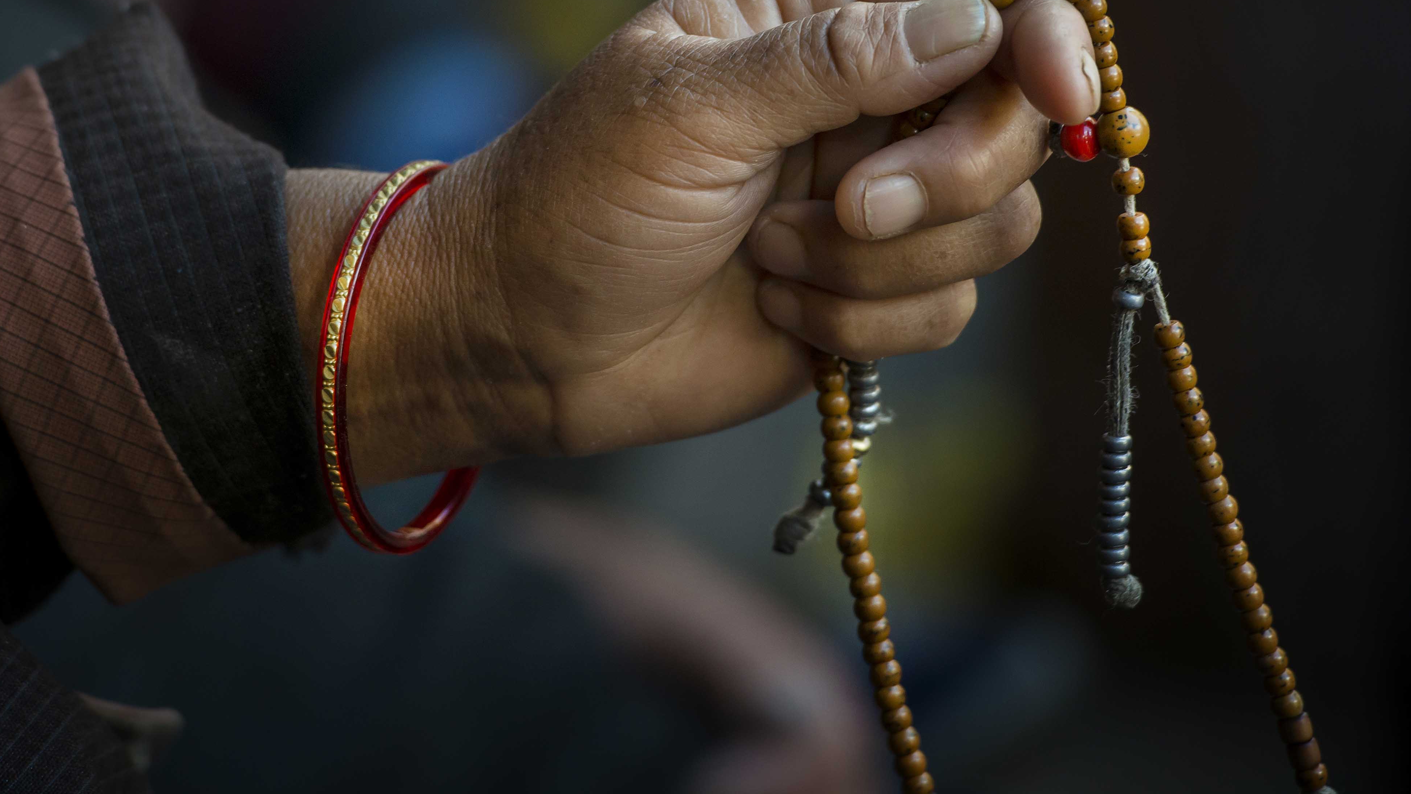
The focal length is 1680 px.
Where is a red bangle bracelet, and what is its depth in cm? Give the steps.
Pixel: (336, 380)
Edge pixels: (376, 188), (380, 550)
Size in pixels = √((380 - 376)² + (550 - 188)²) = 362 px
True size ≈ 8.1 cm
Distance from the camera = focal length × true size / size in pixels = 1680 × 8.1 / 362 = 37.6 cm
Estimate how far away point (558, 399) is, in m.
0.392
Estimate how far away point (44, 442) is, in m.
0.368
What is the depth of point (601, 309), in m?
0.371
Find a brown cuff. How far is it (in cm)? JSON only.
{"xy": [64, 351], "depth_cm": 36.3}
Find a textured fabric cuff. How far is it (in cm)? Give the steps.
Pixel: (193, 273)
Edge pixels: (110, 25), (284, 539)
Size in pixels = √((284 - 110)² + (539 - 25)²) = 543 px
True size ≈ 11.9 cm
Distance from the camera = focal length × true size / size in pixels = 1680 × 11.9 / 543 = 36.8 cm
